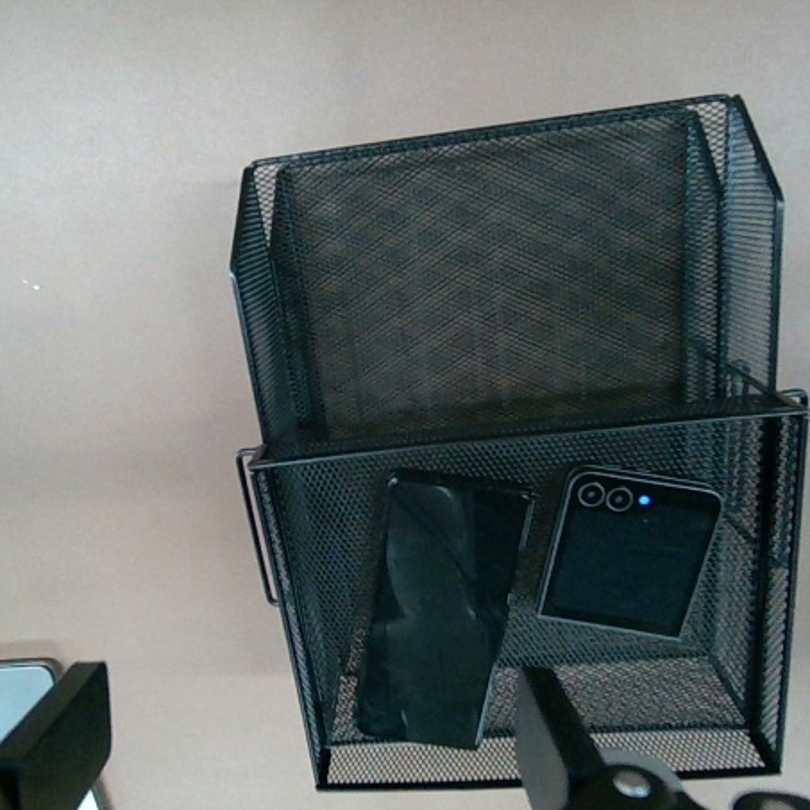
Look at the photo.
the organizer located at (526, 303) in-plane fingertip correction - right 11.4 cm / up 10.9 cm
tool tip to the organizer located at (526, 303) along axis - 28.4 cm
